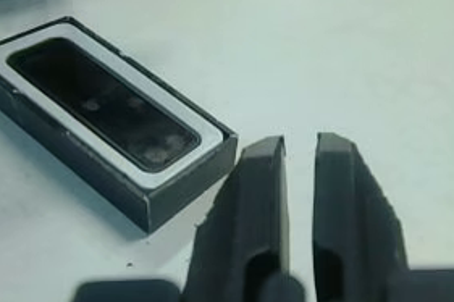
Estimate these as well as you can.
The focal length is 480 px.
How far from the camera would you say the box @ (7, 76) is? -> 7.6 inches.
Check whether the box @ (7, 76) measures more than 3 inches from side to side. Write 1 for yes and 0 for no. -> 0
